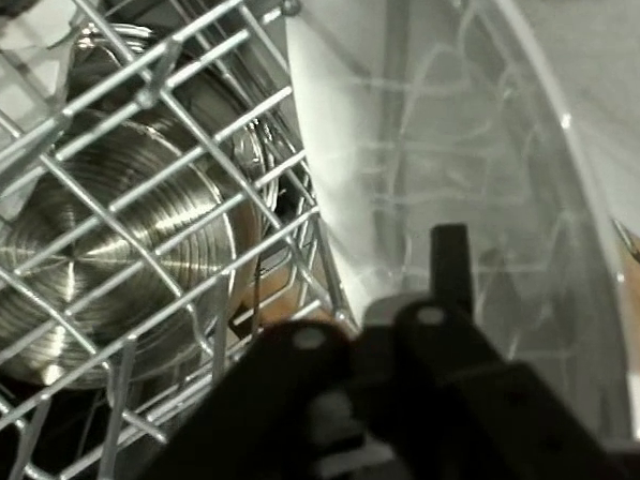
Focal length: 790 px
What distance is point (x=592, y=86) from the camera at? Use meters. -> 0.239
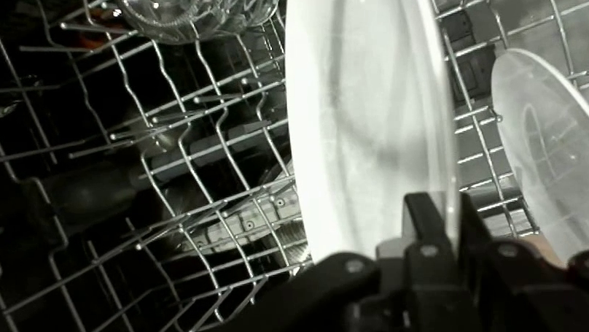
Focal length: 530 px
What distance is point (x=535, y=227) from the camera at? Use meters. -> 0.445
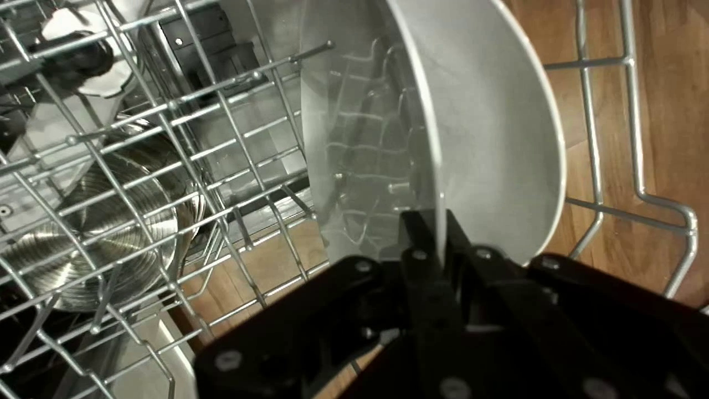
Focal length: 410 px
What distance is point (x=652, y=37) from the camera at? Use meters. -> 1.185
